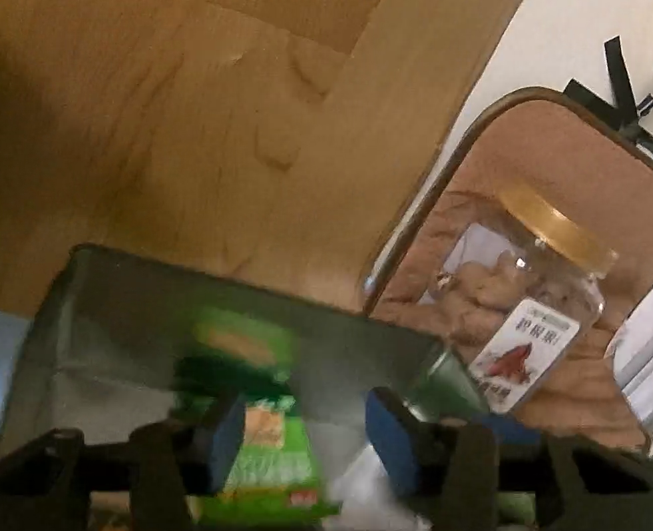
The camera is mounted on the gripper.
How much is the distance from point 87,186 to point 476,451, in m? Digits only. 0.267
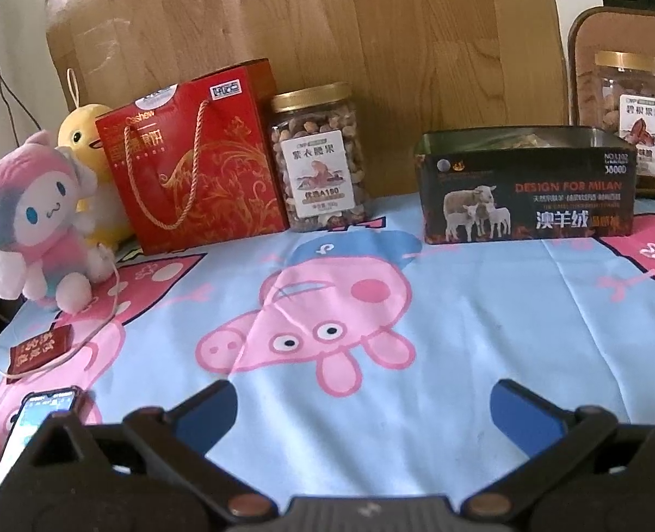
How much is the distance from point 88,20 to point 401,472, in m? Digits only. 0.702
